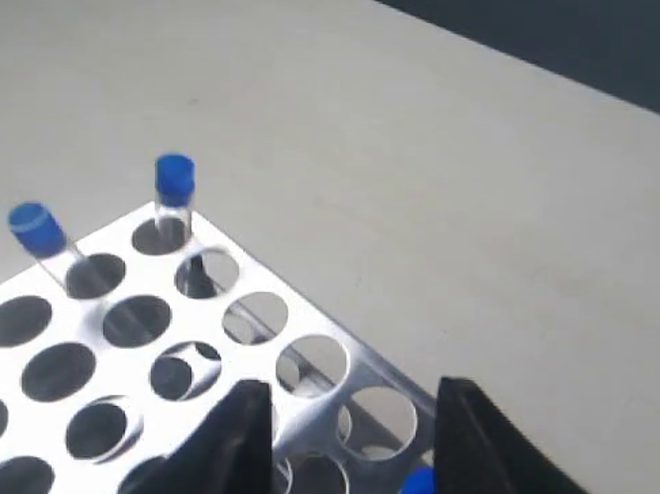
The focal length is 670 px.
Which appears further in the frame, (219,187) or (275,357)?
(219,187)

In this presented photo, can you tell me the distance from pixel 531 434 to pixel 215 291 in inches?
5.47

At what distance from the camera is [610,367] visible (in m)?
0.286

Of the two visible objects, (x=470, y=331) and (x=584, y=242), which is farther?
(x=584, y=242)

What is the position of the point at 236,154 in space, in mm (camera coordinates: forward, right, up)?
(414, -57, 57)

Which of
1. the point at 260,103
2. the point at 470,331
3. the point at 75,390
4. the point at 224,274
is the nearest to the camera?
the point at 75,390

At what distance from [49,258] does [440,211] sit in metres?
0.219

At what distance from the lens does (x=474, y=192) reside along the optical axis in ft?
1.236

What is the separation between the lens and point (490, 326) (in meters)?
0.306

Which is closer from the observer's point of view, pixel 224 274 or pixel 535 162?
pixel 224 274

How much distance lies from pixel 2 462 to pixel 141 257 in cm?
7.6

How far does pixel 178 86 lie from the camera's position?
1.561 ft

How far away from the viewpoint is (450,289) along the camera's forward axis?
324mm

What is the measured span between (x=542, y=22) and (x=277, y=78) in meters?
0.472

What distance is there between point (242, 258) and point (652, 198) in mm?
251

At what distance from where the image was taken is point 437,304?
31.7cm

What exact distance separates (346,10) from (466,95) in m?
0.157

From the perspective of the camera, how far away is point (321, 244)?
13.85 inches

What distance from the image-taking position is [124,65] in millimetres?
500

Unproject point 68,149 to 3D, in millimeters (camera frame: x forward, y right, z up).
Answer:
(425, -162, 60)

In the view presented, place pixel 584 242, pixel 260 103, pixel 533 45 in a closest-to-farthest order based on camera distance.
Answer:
pixel 584 242
pixel 260 103
pixel 533 45

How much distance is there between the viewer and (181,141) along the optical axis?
0.427 meters

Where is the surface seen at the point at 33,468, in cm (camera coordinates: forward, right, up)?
(17.9, -7.7, -5.8)
